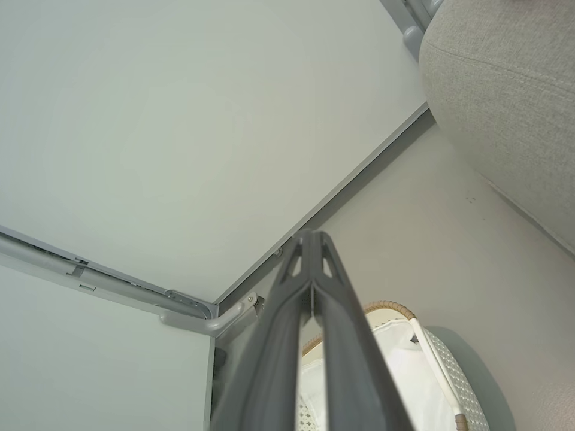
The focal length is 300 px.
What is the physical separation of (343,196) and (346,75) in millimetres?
359

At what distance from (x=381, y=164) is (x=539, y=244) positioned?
0.47m

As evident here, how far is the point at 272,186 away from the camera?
804 mm

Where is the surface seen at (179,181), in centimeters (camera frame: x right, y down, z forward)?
(-27.4, -8.8, 76.7)

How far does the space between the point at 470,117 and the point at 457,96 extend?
3.0cm

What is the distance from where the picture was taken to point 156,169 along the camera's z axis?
0.74 m

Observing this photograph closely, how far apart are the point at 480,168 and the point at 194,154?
0.60m

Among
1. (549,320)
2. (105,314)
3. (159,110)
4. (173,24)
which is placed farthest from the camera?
(105,314)

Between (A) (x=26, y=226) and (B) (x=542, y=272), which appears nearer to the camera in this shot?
(B) (x=542, y=272)

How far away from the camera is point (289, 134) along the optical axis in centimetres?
72.6

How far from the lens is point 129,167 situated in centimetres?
73.3

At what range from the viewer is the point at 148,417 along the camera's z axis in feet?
2.17

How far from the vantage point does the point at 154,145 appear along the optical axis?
70.8 cm

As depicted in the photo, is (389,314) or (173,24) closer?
(389,314)

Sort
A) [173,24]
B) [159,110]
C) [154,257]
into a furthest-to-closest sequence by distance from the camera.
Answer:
1. [154,257]
2. [159,110]
3. [173,24]

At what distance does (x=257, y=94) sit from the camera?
66.7 cm

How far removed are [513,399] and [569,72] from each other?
1.358ft

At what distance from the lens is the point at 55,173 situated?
0.71m

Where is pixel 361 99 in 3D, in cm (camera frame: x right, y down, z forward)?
(17.3, -27.1, 69.2)

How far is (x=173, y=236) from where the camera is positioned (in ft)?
2.85

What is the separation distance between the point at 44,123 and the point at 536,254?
3.179ft

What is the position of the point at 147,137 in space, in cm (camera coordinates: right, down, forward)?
(-32.0, -17.9, 69.6)
